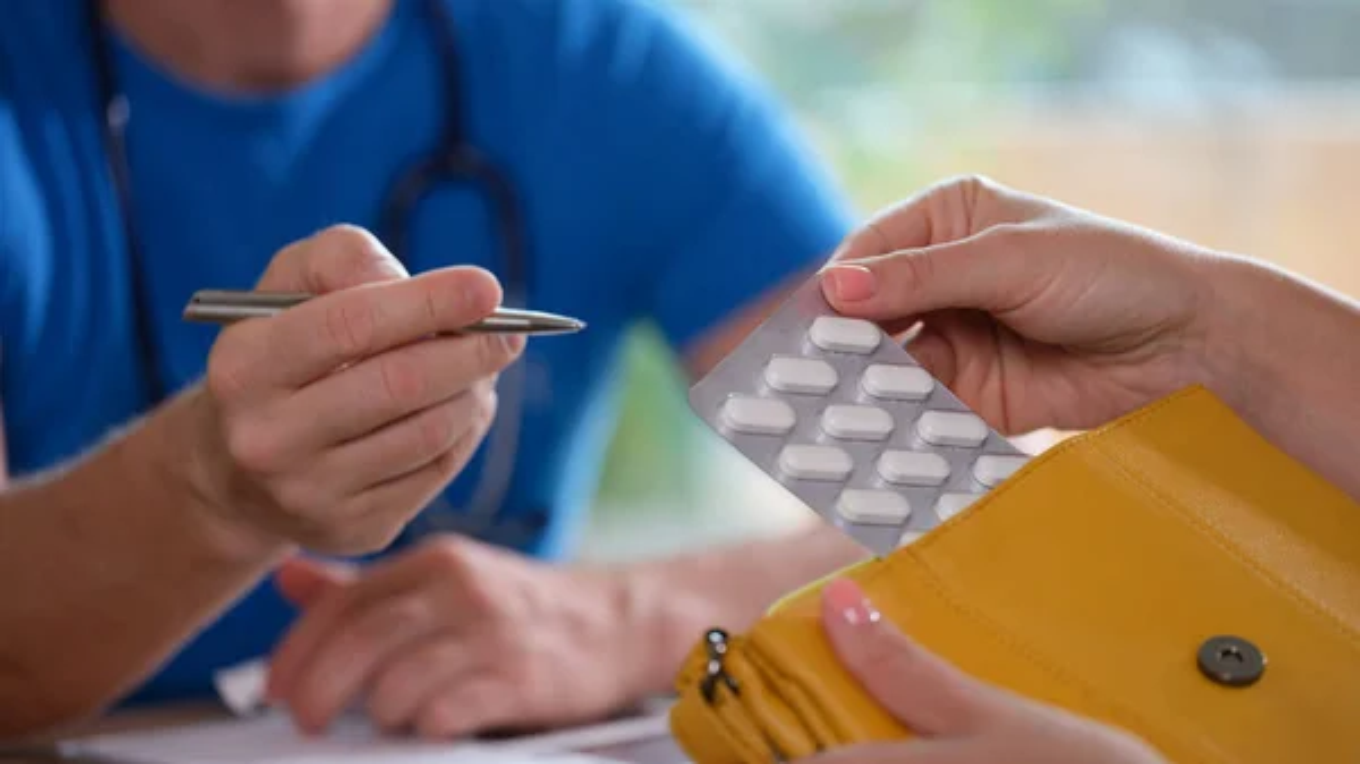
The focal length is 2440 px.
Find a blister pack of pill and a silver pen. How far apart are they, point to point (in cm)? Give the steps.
Blister pack of pill: pixel (851, 425), depth ~ 70.2 cm
Silver pen: pixel (289, 300), depth ~ 74.9 cm
Gap in the image plane ~ 17.4 cm
Depth gap = 74.9 - 70.2 = 4.7 cm
Distance = sqrt(gap in the image plane**2 + depth gap**2) = sqrt(17.4**2 + 4.7**2) = 18.0 cm
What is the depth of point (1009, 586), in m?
0.662
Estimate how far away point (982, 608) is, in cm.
65.5
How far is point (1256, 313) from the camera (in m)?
0.760
